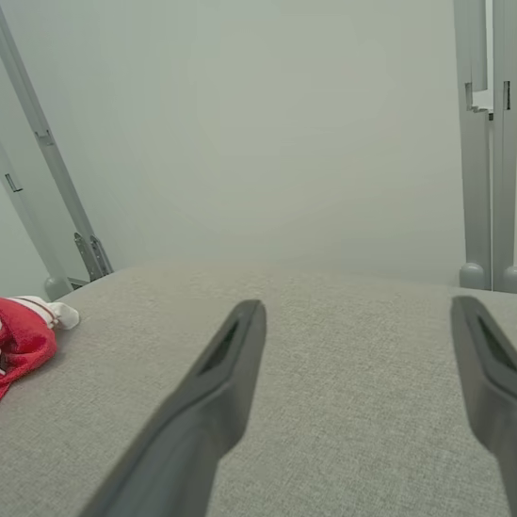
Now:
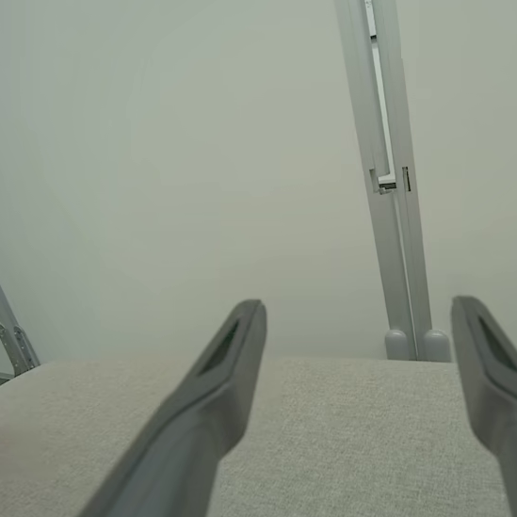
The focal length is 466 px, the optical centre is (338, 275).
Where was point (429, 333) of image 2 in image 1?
[509, 270]
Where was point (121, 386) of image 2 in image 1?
[202, 294]
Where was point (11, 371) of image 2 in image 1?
[87, 278]
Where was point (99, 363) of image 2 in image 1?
[177, 271]
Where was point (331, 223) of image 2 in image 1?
[416, 144]
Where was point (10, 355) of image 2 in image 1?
[86, 263]
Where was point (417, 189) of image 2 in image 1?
out of view
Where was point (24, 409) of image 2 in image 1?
[108, 308]
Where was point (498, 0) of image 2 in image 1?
out of view
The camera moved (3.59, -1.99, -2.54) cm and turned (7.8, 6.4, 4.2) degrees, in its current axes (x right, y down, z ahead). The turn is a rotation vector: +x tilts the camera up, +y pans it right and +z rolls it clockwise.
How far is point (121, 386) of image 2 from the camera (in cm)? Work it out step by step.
Same point in image 1: (202, 294)
Lens distortion: small
Corrected for the turn = (202, 294) rotated by (-7.8, -6.4, -4.2) degrees = (145, 373)
Parallax in x = 145 - 121 = 24 px
Pixels from centre = 145 - 338 = -193 px
Depth = (focal length * move right - pixels from centre * move ahead) / parallax = (466 * 3.59 - (-193) * (-2.54)) / 24 = (1672.94 - 490.22) / 24 = 1182.72 / 24 = 49.3 cm
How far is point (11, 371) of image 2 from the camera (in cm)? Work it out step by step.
Same point in image 1: (87, 278)
Lens distortion: small
Corrected for the turn = (87, 278) rotated by (-7.8, -6.4, -4.2) degrees = (15, 367)
Parallax in x = 15 - 11 = 4 px, too small to triangulate
Depth ≈ 122.7 cm
